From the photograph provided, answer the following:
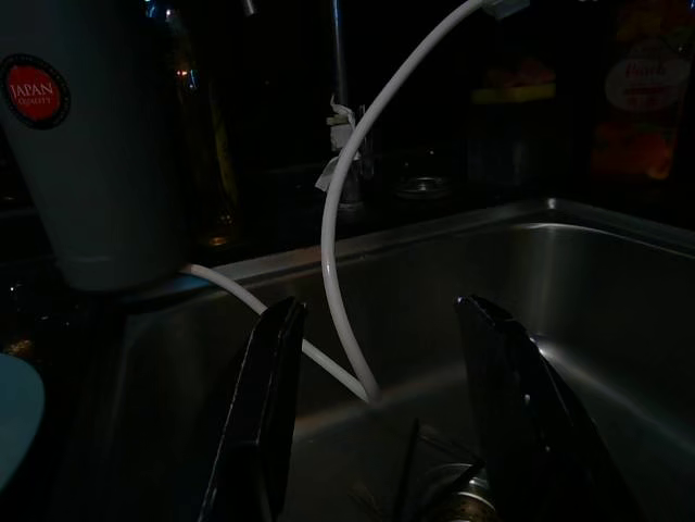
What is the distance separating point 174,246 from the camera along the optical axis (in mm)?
383

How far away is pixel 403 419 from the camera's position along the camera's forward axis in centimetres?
49.3

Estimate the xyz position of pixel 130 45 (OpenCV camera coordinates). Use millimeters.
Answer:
(-160, -157, 319)

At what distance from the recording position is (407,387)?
1.686 ft

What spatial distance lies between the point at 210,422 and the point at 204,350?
0.36 m

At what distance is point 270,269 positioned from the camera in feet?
1.42

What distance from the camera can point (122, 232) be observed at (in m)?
0.35

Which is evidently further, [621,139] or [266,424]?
[621,139]

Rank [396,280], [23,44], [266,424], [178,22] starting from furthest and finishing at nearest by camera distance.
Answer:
[396,280], [178,22], [23,44], [266,424]

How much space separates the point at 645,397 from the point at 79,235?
1.833ft

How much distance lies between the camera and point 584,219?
1.676ft

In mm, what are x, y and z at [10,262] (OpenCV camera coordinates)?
(-343, 0, 443)

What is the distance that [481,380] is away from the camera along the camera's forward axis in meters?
0.09

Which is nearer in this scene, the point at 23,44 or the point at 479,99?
the point at 23,44

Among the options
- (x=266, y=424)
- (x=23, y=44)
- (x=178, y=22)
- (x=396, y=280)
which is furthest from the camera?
(x=396, y=280)

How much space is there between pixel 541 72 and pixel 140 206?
467mm

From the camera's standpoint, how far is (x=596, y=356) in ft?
1.68

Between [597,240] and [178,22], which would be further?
[597,240]

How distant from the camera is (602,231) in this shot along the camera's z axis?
48.1 cm

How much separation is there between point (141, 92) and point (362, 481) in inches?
15.53

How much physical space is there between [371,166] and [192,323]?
0.755 feet

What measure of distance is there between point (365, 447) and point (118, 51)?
416 mm

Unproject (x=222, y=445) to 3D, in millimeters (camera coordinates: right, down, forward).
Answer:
(-19, 27, 64)
